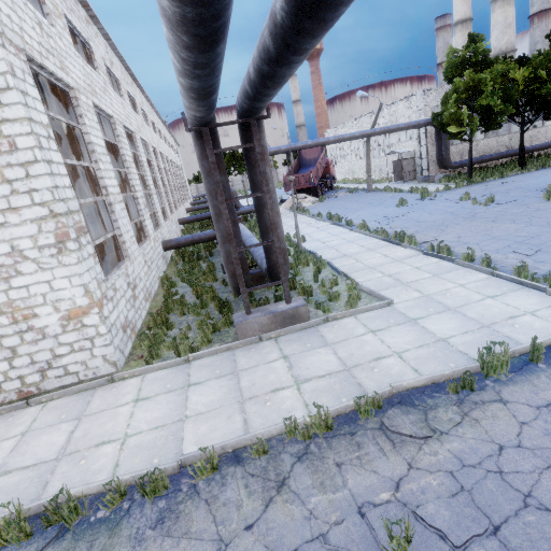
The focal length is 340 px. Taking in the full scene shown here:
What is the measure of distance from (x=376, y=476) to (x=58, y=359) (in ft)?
23.1

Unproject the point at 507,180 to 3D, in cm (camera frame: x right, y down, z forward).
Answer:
(1624, -667, 2352)

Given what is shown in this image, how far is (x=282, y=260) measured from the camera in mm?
8019

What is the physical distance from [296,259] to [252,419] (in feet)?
27.6

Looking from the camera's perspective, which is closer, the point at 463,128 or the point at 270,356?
the point at 270,356

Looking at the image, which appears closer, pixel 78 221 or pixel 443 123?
pixel 78 221

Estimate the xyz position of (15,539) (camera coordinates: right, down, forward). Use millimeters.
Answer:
(-3095, 3150, 4243)

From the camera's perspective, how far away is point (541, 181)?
2060cm

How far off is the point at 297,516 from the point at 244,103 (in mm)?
6341

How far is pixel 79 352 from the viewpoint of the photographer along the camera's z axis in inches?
308

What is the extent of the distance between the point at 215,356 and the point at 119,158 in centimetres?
1076

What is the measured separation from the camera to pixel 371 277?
1068 cm

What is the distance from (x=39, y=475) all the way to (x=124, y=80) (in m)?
20.3

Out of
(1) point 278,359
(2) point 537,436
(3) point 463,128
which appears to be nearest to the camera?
(2) point 537,436

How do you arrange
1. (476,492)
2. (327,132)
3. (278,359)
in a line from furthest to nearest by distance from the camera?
(327,132) > (278,359) > (476,492)

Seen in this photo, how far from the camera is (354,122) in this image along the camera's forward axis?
44.1 metres

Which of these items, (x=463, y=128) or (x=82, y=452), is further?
(x=463, y=128)

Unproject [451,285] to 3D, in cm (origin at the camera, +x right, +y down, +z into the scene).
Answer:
(463, 26, 891)

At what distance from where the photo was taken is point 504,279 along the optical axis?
28.3 ft

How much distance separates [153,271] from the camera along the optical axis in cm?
1443

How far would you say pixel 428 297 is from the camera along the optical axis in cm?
851

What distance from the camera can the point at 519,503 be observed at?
3528 millimetres

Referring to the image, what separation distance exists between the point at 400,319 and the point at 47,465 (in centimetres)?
709
